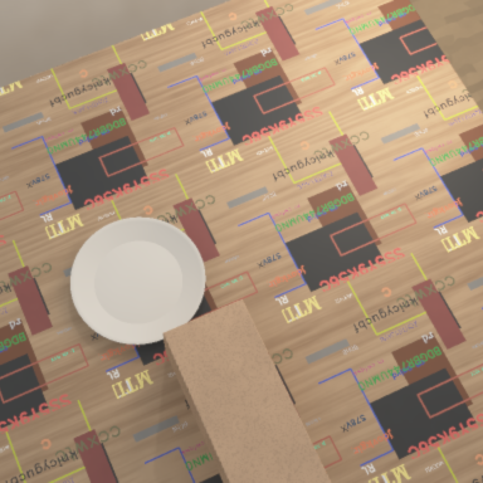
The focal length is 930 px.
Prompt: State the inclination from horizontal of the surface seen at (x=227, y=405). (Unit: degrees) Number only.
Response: 0

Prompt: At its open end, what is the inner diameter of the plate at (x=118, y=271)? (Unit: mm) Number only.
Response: 160

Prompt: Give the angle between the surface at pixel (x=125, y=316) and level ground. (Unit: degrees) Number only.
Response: 2

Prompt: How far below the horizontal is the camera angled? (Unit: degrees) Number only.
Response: 68

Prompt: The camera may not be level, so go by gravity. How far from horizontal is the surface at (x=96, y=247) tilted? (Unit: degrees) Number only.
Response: 20

